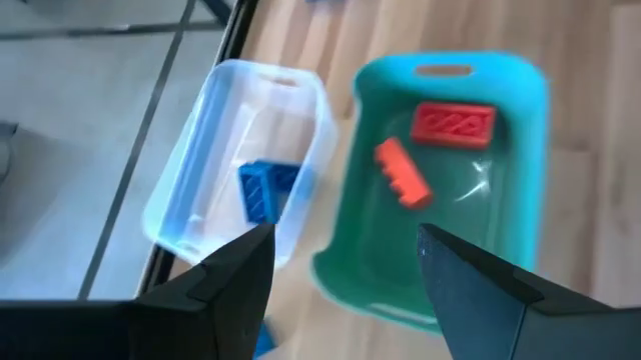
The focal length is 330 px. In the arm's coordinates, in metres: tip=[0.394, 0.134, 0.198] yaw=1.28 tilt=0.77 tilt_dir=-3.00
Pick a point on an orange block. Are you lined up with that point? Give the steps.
Orange block: at (408, 184)
Where the gripper would land, going straight down: (422, 275)
Gap right in the image ~ -0.001 m
Gap up in the image ~ 0.074 m
Image right, in the arm's axes = (cos(yaw), sin(yaw)) = (cos(1.28), sin(1.28)) = (0.287, 0.958)
Image up, in the arm's axes = (-sin(yaw), cos(yaw)) = (-0.958, 0.287)
Move = gap right * image right + gap up * image up = -0.001 * (0.287, 0.958) + 0.074 * (-0.958, 0.287) = (-0.071, 0.020) m
Target = tip + move = (0.394, 0.134) + (-0.071, 0.020) = (0.323, 0.154) m
Length of the move = sqrt((-0.071)**2 + 0.020**2) = 0.074 m
Lined up (within 0.02 m)? 0.074 >= 0.02, so no
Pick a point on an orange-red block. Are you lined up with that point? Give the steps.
Orange-red block: at (455, 125)
Where the gripper would land, going straight down: (422, 275)
Gap right in the image ~ 0.044 m
Gap up in the image ~ 0.129 m
Image right, in the arm's axes = (cos(yaw), sin(yaw)) = (cos(1.28), sin(1.28)) = (0.287, 0.958)
Image up, in the arm's axes = (-sin(yaw), cos(yaw)) = (-0.958, 0.287)
Move = gap right * image right + gap up * image up = 0.044 * (0.287, 0.958) + 0.129 * (-0.958, 0.287) = (-0.111, 0.079) m
Target = tip + move = (0.394, 0.134) + (-0.111, 0.079) = (0.283, 0.213) m
Length of the move = sqrt((-0.111)**2 + 0.079**2) = 0.136 m
Lined up (within 0.02 m)? 0.136 >= 0.02, so no
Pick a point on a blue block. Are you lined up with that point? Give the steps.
Blue block: at (256, 175)
Where the gripper would land, going straight down: (422, 275)
Gap right in the image ~ -0.139 m
Gap up in the image ~ 0.093 m
Image right, in the arm's axes = (cos(yaw), sin(yaw)) = (cos(1.28), sin(1.28)) = (0.287, 0.958)
Image up, in the arm's axes = (-sin(yaw), cos(yaw)) = (-0.958, 0.287)
Move = gap right * image right + gap up * image up = -0.139 * (0.287, 0.958) + 0.093 * (-0.958, 0.287) = (-0.129, -0.106) m
Target = tip + move = (0.394, 0.134) + (-0.129, -0.106) = (0.265, 0.028) m
Length of the move = sqrt((-0.129)**2 + (-0.106)**2) = 0.167 m
Lined up (within 0.02 m)? 0.167 >= 0.02, so no
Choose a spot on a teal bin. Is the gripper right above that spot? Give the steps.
Teal bin: at (486, 183)
Where the gripper would land, going straight down: (422, 275)
Gap right in the image ~ 0.063 m
Gap up in the image ~ 0.076 m
Image right, in the arm's axes = (cos(yaw), sin(yaw)) = (cos(1.28), sin(1.28)) = (0.287, 0.958)
Image up, in the arm's axes = (-sin(yaw), cos(yaw)) = (-0.958, 0.287)
Move = gap right * image right + gap up * image up = 0.063 * (0.287, 0.958) + 0.076 * (-0.958, 0.287) = (-0.055, 0.082) m
Target = tip + move = (0.394, 0.134) + (-0.055, 0.082) = (0.339, 0.216) m
Length of the move = sqrt((-0.055)**2 + 0.082**2) = 0.099 m
Lined up (within 0.02 m)? 0.099 >= 0.02, so no
